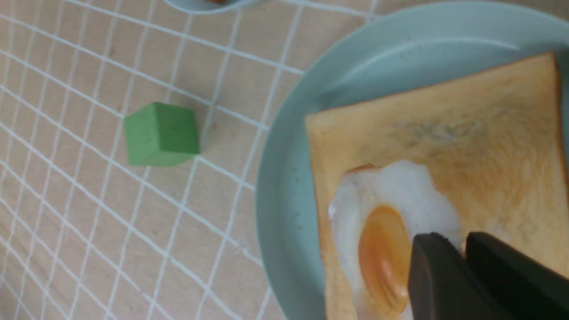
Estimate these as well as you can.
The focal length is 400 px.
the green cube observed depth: 26.9 cm.
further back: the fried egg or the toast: The toast.
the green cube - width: 4.9 cm.
